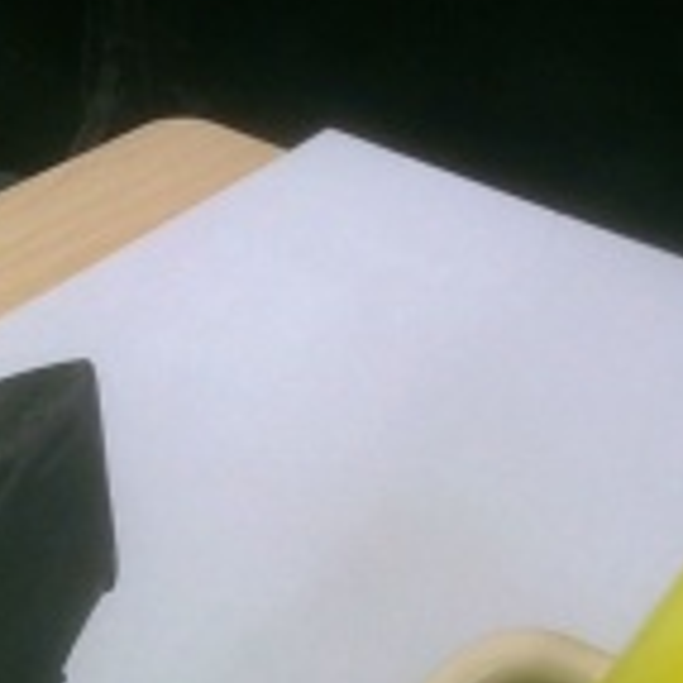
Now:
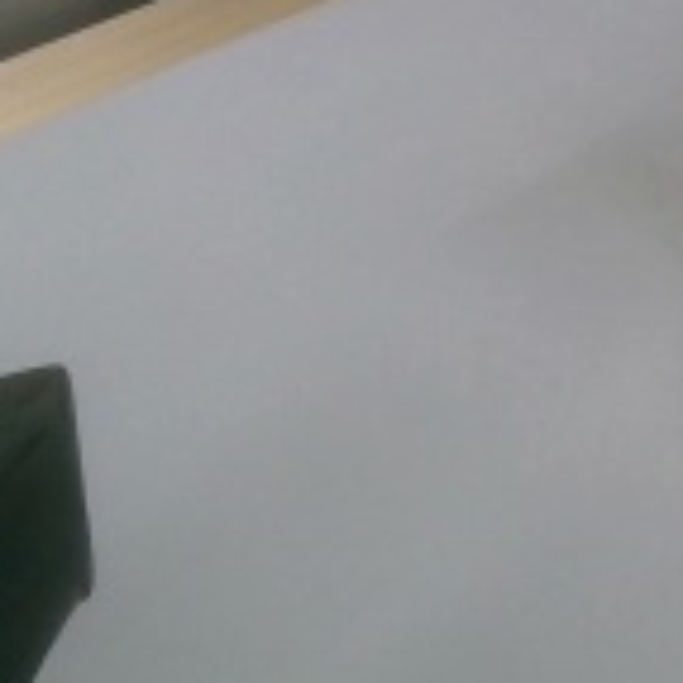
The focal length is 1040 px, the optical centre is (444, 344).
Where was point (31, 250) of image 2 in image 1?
out of view
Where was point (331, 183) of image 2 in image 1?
out of view
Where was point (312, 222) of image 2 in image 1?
out of view
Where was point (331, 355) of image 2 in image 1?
out of view
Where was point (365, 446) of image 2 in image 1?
out of view
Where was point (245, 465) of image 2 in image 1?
out of view
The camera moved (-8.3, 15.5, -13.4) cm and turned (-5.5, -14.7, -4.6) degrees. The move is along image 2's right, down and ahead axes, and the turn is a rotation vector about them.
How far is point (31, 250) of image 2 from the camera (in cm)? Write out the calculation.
Same point in image 1: out of view, so can't triangulate
Depth by eye ~ 34.5 cm
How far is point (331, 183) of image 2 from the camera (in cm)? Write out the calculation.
Same point in image 1: out of view, so can't triangulate
Depth by eye ~ 36.9 cm
